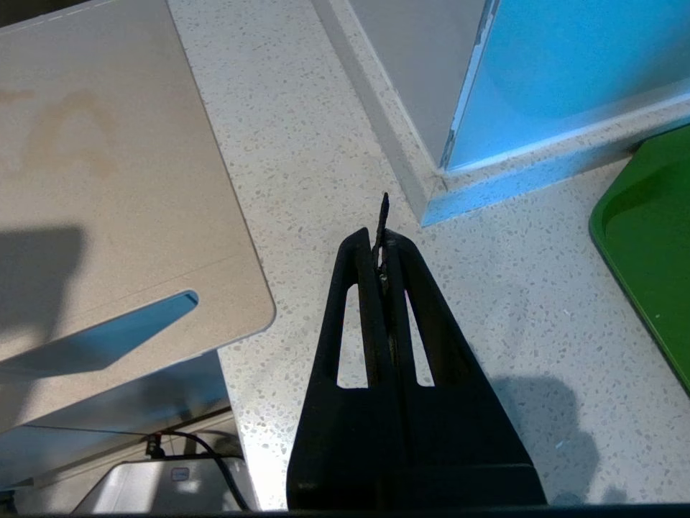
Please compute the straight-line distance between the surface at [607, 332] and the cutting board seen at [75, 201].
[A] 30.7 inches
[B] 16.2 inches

B

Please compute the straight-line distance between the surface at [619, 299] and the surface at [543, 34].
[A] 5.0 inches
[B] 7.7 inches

B

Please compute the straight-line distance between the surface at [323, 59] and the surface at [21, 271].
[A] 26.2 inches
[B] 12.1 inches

B

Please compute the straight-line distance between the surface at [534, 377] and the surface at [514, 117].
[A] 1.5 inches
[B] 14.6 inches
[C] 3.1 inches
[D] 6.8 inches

D

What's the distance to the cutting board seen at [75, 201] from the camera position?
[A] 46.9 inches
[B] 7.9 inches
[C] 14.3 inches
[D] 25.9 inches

C

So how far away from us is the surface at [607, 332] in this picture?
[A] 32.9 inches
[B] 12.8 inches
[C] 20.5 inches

B

